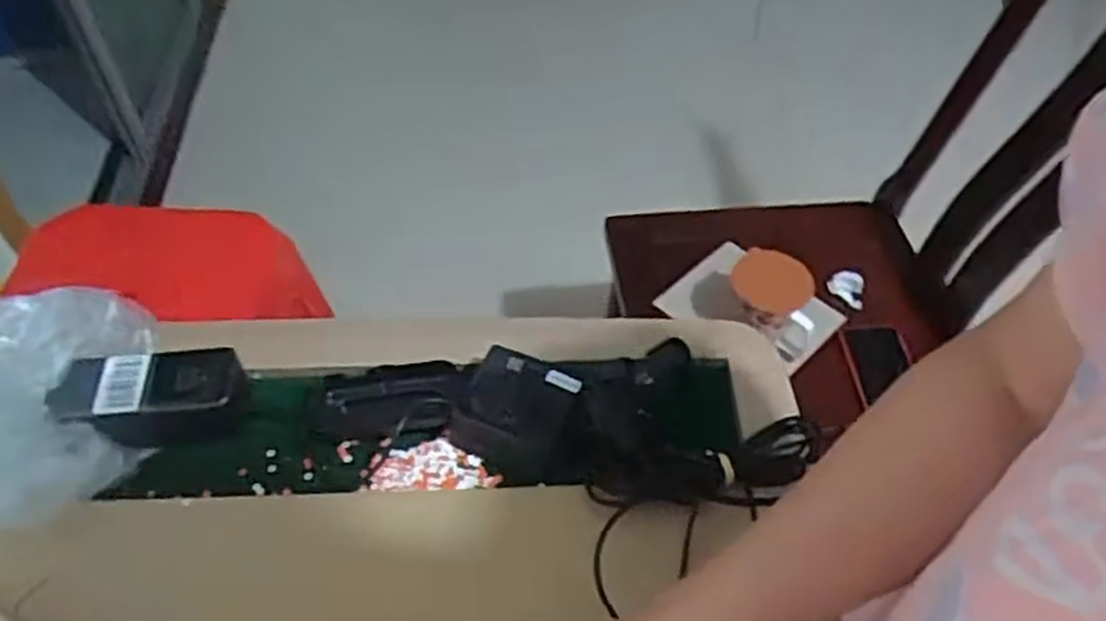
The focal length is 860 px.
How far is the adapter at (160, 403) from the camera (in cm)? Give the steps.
Opposite edges: (47, 407), (250, 392)
Physical size ≈ 15.1 cm
Apparent size = √((250 − 47)² + (407 − 392)²) = 204 px
Depth = focal length × physical size / apparent size = 860 × 15.1 / 204 = 63.7 cm
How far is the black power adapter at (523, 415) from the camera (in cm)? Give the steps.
Opposite edges: (452, 406), (573, 450)
Physical size ≈ 9.5 cm
Apparent size = √((573 − 452)² + (450 − 406)²) = 129 px
Depth = focal length × physical size / apparent size = 860 × 9.5 / 129 = 63.3 cm
